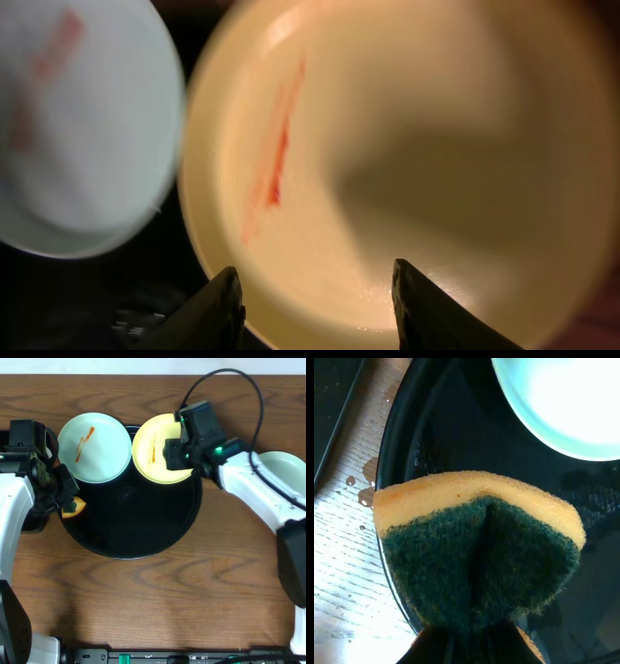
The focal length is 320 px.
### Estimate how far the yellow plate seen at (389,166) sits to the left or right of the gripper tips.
Right by 42mm

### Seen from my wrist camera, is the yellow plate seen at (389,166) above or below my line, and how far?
Up by 7mm

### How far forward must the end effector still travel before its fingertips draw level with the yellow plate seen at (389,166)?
Roughly 78mm

